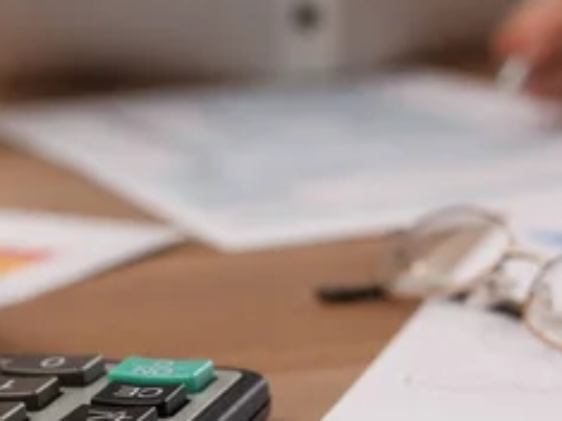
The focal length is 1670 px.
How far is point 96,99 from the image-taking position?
3.47 feet

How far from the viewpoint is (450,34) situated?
50.2 inches

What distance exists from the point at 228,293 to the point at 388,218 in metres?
0.13

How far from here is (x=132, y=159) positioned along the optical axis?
853 millimetres

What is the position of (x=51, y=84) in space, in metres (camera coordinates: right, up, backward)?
(-0.16, 0.09, -1.15)

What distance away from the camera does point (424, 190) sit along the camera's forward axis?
757mm

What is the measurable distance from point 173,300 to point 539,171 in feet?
0.85

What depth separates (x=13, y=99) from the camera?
1.07m

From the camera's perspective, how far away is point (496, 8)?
4.32ft

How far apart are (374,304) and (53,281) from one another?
123 mm

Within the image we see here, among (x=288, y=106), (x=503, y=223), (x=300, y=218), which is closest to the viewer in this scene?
(x=503, y=223)

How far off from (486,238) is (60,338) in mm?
173

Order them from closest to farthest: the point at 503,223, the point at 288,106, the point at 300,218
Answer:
the point at 503,223 < the point at 300,218 < the point at 288,106

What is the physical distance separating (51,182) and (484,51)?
495mm

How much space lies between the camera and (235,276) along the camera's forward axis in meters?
0.62

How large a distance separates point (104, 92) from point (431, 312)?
0.57 metres

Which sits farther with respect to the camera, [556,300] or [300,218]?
[300,218]

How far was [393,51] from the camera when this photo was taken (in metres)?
1.23

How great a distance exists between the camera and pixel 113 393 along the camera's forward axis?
0.40 metres

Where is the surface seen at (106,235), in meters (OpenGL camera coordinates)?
(-0.07, -0.01, -0.69)

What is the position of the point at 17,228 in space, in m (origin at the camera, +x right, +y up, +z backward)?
(-0.11, -0.01, -0.71)

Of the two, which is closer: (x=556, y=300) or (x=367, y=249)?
(x=556, y=300)
